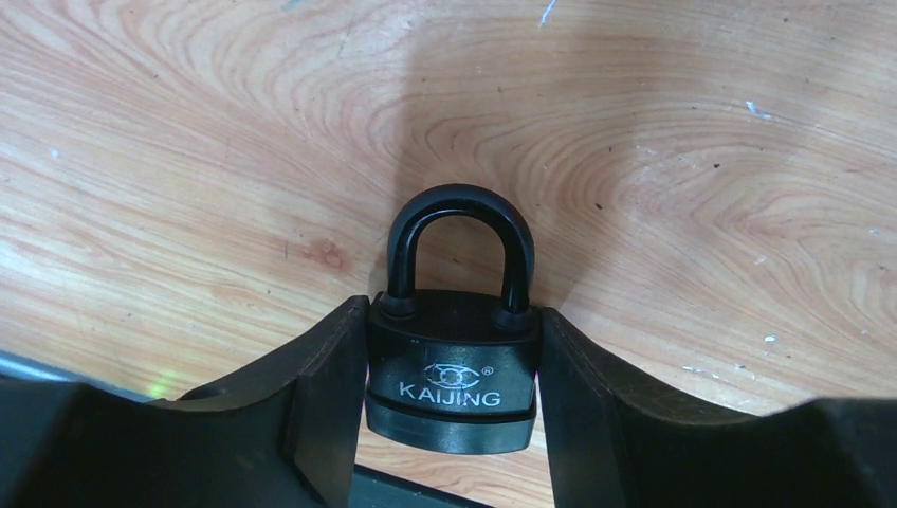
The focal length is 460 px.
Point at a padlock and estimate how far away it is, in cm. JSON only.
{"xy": [453, 339], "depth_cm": 12.9}
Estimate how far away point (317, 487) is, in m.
0.10
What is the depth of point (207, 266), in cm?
16.3
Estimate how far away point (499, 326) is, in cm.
13.5
